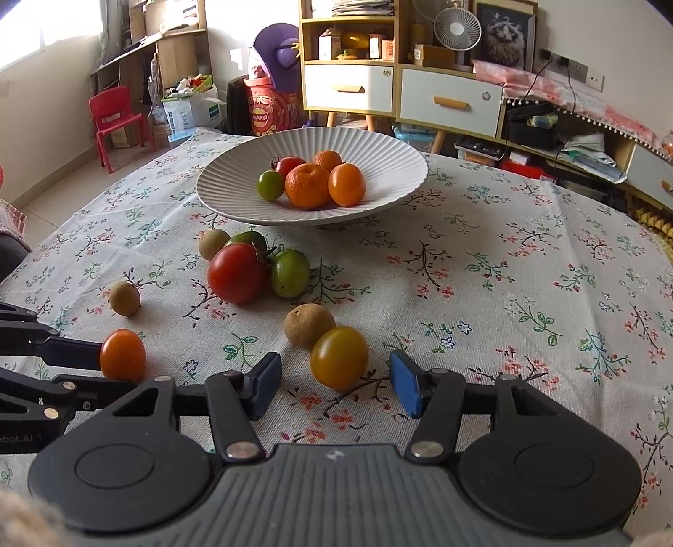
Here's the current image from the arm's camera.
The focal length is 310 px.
1. How far is the orange tomato at x=347, y=181 to the olive-yellow tomato at x=340, y=356?
A) 15 centimetres
B) 25 centimetres
A
2. From the red tomato at x=237, y=276, how far is the white ribbed bowl at x=393, y=169?
A) 18 centimetres
B) 5 centimetres
C) 36 centimetres
D) 9 centimetres
A
3. Not the length, the width: how wide is the olive-yellow tomato at x=340, y=356? Round it.
3 centimetres
4. Let me know the depth of the red tomato at x=237, y=276.
A) 19 centimetres
B) 5 centimetres
C) 9 centimetres
A
